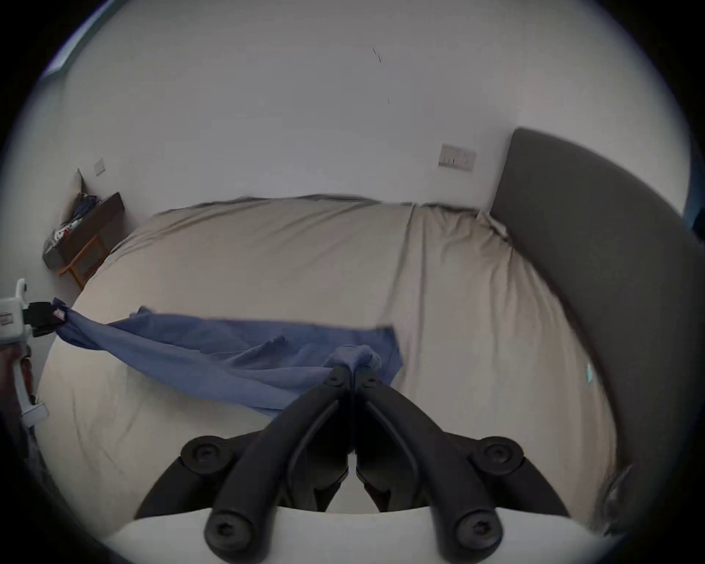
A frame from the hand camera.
depth reading for the surface at (311, 293)	47.2 cm.
the surface at (267, 143) z-depth	70.1 cm.
closest to lens, the surface at (431, 260) or the surface at (333, 227)	The surface at (431, 260).
the surface at (333, 123)–the surface at (333, 227) distance	44.0 cm.
farther target (the surface at (333, 123), the surface at (384, 188))	The surface at (384, 188).
the surface at (245, 117) camera range	60.5 cm.
